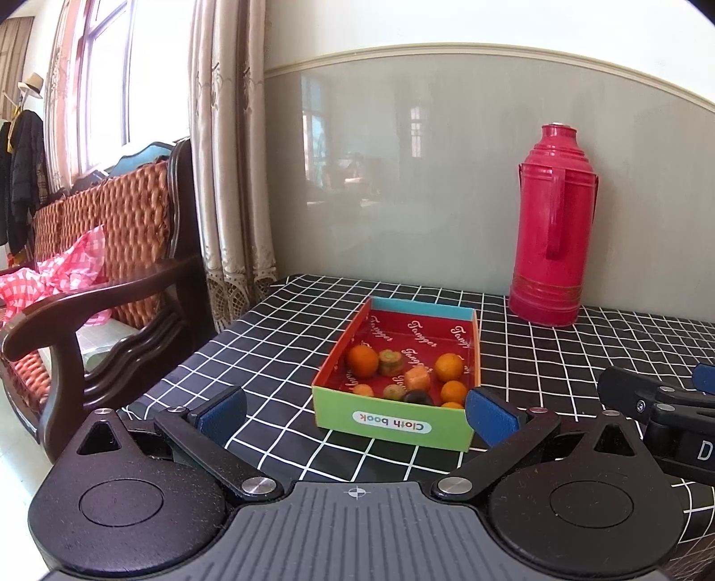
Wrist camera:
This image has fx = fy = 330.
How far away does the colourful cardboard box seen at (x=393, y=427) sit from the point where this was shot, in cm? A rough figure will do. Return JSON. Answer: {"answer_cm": 30}
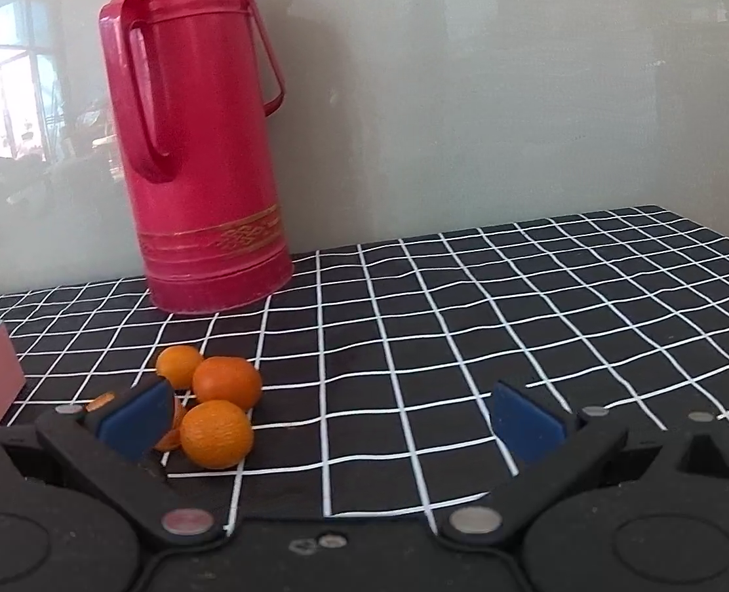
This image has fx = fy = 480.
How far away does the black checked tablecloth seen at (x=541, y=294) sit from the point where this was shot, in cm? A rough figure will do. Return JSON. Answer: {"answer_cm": 39}
